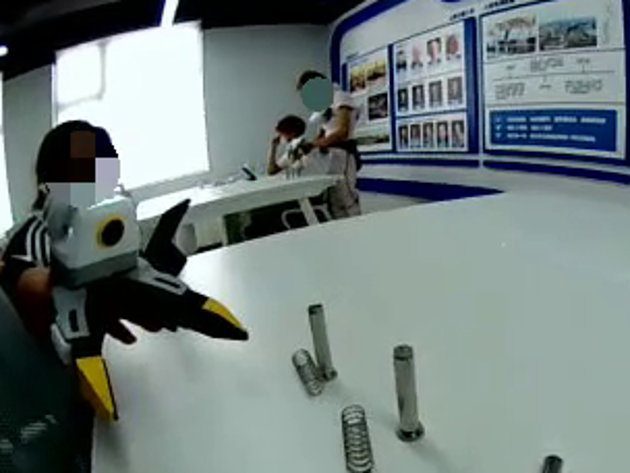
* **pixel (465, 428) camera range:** 9.3 inches
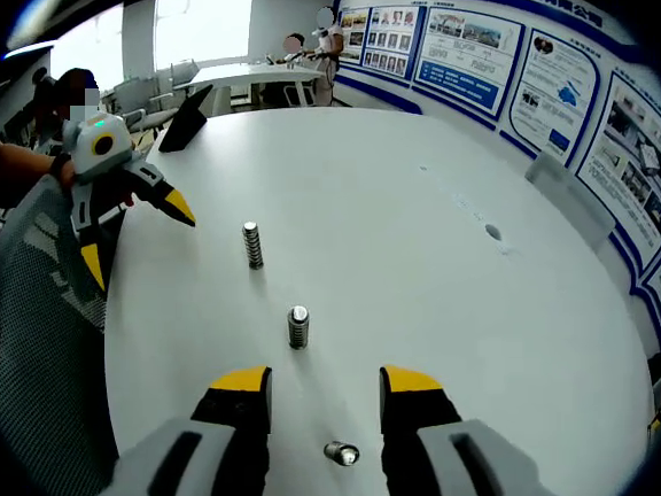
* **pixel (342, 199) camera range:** 14.5 inches
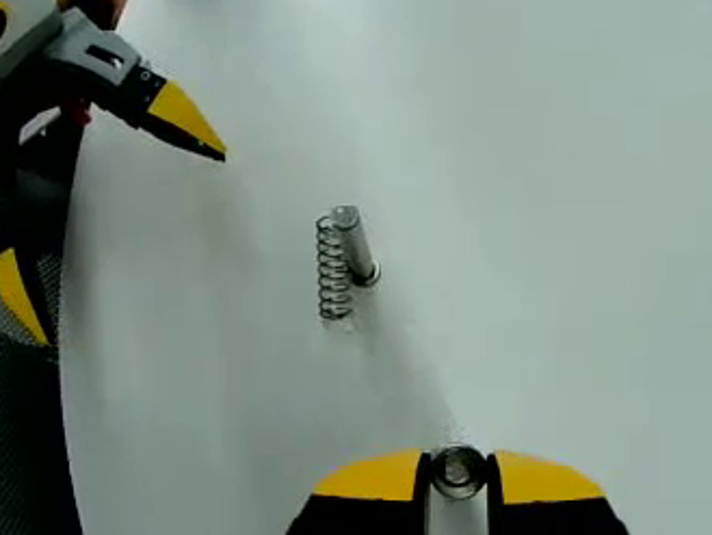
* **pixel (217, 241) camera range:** 9.9 inches
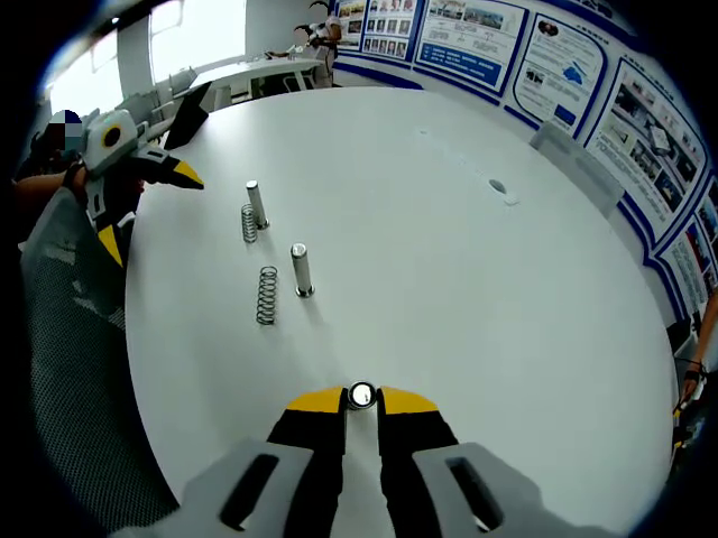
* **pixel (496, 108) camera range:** 56.9 inches
